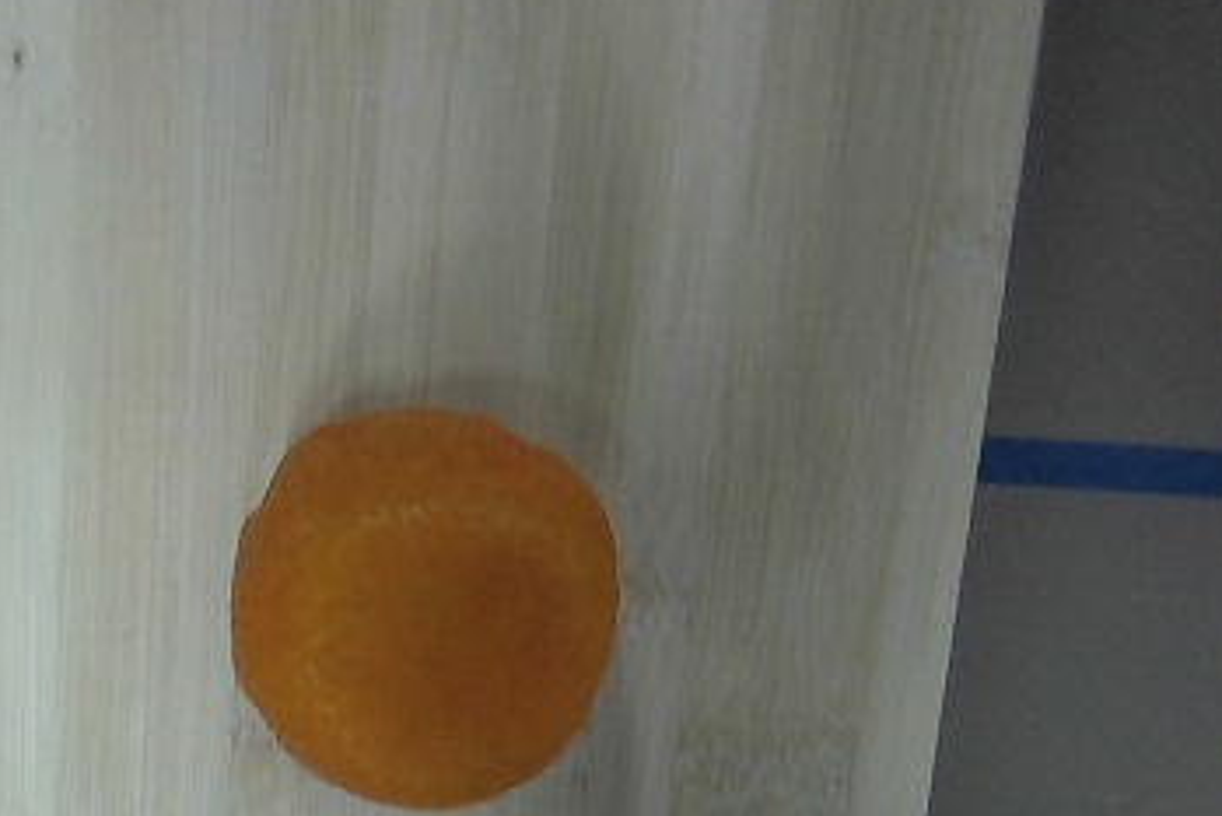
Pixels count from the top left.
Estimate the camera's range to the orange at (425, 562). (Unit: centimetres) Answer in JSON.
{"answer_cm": 25.6}
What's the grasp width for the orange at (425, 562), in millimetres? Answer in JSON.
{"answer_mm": 63}
